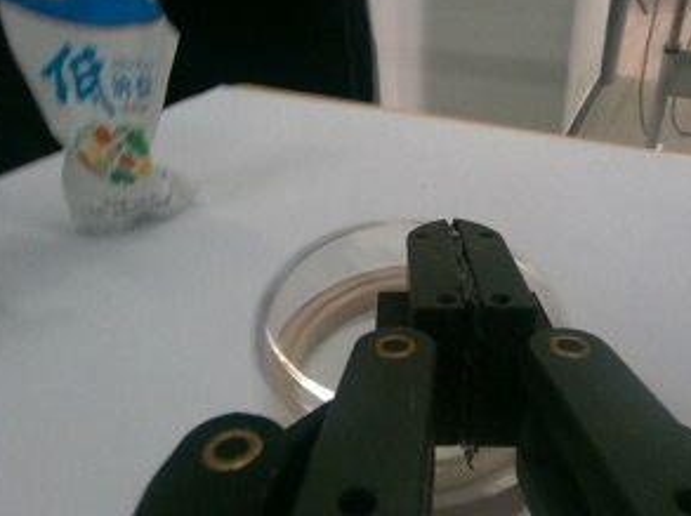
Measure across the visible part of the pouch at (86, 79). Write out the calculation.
Actual size ~ 9.3 cm
Opposite edges: (35, 98), (175, 47)
Size in the image = sqrt((175 - 35)**2 + (98 - 47)**2) = 149 px
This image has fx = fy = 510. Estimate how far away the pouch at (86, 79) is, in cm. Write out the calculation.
Distance from the camera = focal length * actual size / size in the image = 510 * 9.3 / 149 = 31.8 cm
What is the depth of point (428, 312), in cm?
8.2
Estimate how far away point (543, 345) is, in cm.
7.2
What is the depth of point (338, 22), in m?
1.52
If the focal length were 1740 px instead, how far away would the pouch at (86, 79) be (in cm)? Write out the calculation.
Distance from the camera = focal length * actual size / size in the image = 1740 * 9.3 / 149 = 108.6 cm
